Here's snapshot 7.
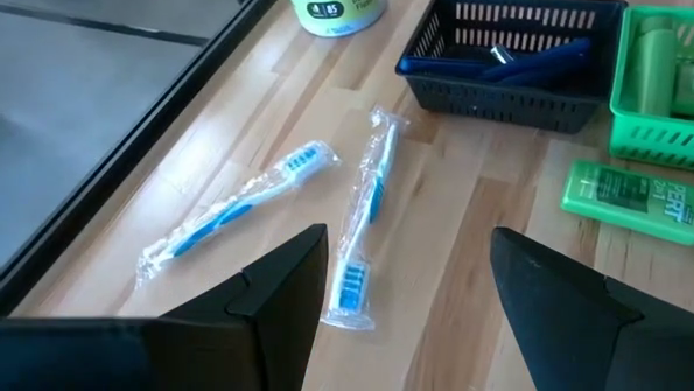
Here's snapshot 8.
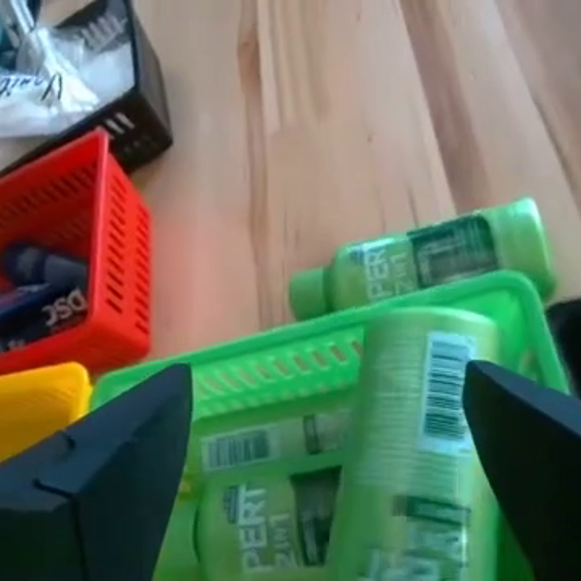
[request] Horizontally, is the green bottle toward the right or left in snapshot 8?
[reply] Right.
